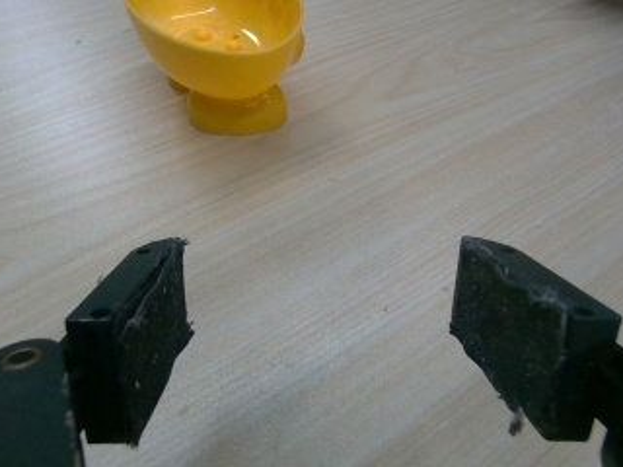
the yellow cup-shaped holder near (222, 53) camera range ... 0.159 meters
the surface at (51, 240) camera range ... 0.162 meters
the surface at (388, 84) camera range ... 0.252 meters
the surface at (359, 444) camera range ... 0.127 meters
the surface at (497, 76) camera range ... 0.266 meters
